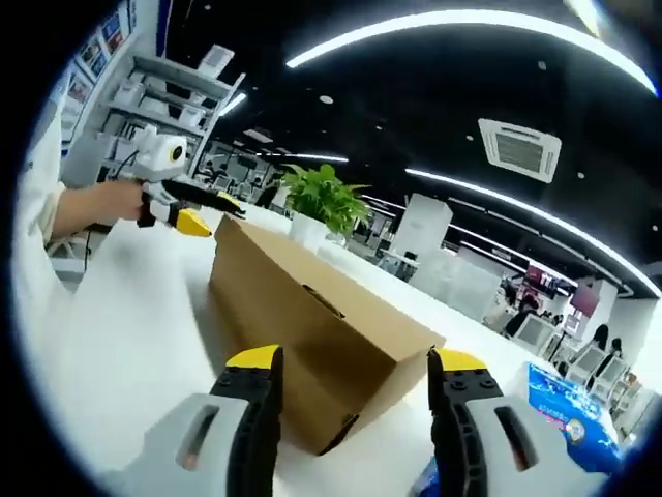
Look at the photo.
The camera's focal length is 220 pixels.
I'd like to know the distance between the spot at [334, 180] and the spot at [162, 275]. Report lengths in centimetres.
66.2cm

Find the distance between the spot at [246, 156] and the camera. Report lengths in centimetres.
485.6cm

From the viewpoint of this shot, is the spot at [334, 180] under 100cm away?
Yes

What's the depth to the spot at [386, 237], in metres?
5.473m

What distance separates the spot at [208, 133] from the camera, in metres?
1.529m

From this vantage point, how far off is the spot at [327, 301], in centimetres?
13.4cm

